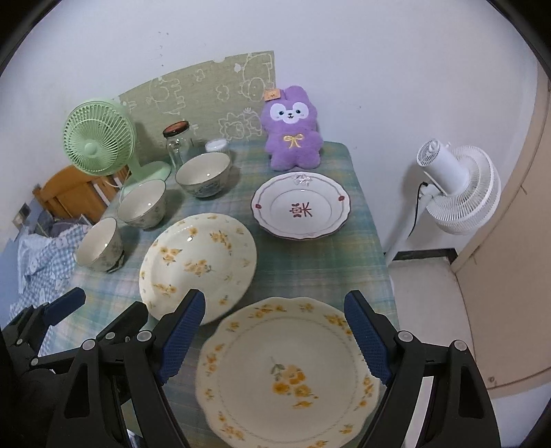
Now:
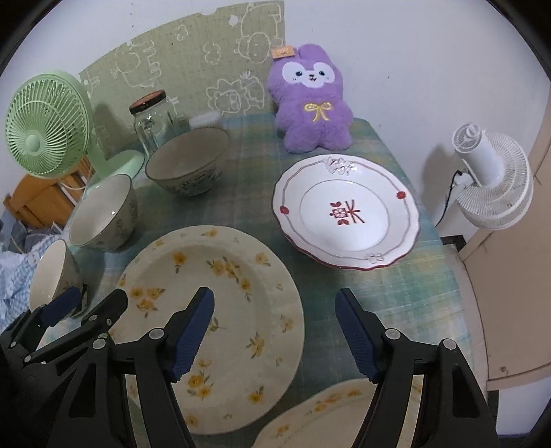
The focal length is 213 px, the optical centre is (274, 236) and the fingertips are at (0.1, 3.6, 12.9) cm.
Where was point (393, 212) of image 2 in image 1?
[334, 209]
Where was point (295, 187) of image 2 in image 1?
[269, 193]
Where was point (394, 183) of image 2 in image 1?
[338, 191]
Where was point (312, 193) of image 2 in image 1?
[281, 197]
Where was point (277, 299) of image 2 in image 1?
[243, 251]
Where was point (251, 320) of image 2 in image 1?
[229, 265]
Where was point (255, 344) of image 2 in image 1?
[229, 276]
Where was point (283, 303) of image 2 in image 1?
[246, 253]
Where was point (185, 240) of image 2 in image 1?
[198, 221]
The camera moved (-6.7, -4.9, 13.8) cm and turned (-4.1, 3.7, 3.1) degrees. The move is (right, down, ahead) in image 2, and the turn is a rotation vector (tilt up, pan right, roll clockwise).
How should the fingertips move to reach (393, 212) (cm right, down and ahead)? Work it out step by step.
Match in image 1: (334, 209)
Lens distortion: too large to triangulate
Depth by eye ≈ 23.2 cm
Right of the camera ≈ 14.7 cm
Down from the camera ≈ -3.0 cm
From the fingertips = (right, down, depth) - fingertips = (14.7, -3.0, 23.2) - (0.1, 3.6, 12.9) = (14.6, -6.6, 10.3) cm
If I closed now, would that point be between the fingertips? no
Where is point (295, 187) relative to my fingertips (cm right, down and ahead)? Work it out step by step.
Match in image 1: (269, 193)
Lens distortion: small
Corrected for the turn = (269, 193) rotated by (4.1, -3.7, -3.1) degrees = (252, 177)
Disparity in x = 252 - 295 = -43 px
Pixels from centre = 252 - 274 = -22 px
Depth = (focal length * move right - pixels from centre * move ahead) / disparity = (213 * (-6.7) - (-22) * 13.8) / (-43) = (-1427.1 - (-303.6)) / (-43) = -1123.5 / (-43) = 26.1 cm
Right of the camera ≈ 2.7 cm
Down from the camera ≈ -6.2 cm
From the fingertips = (right, down, depth) - fingertips = (2.7, -6.2, 26.1) - (0.1, 3.6, 12.9) = (2.6, -9.8, 13.2) cm
If I closed now, would that point be between the fingertips? no
